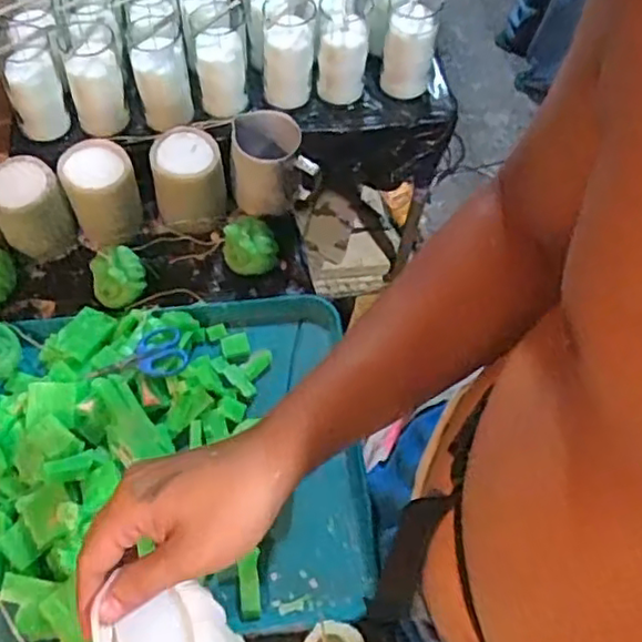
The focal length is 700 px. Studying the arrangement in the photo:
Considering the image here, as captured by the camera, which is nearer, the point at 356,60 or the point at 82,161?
the point at 82,161

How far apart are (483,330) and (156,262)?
491 millimetres

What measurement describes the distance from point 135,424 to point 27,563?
0.159 meters

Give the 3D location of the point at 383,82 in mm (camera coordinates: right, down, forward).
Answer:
(84, -331, 942)

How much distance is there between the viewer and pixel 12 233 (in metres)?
0.776

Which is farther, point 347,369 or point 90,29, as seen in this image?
point 90,29

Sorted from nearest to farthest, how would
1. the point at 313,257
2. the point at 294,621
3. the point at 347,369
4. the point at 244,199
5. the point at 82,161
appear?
the point at 347,369
the point at 294,621
the point at 82,161
the point at 244,199
the point at 313,257

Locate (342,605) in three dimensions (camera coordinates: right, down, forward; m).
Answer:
(0.017, 0.261, 0.680)

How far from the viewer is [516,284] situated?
0.453 metres

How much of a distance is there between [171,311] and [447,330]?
419mm

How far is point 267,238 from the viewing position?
0.821m

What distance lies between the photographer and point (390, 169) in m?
0.953

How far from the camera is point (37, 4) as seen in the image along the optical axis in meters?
0.784

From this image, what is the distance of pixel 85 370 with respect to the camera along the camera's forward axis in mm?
732

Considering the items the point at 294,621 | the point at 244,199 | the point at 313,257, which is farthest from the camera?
the point at 313,257

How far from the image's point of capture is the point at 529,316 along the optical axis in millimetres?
455

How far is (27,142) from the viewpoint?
838 mm

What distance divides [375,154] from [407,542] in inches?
23.59

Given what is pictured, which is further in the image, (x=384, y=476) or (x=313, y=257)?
(x=313, y=257)

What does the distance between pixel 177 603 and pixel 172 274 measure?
47.3cm

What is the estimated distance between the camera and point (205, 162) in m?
0.789

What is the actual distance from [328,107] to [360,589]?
57.7 cm

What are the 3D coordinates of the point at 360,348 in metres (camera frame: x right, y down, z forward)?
(0.024, 0.016, 0.455)
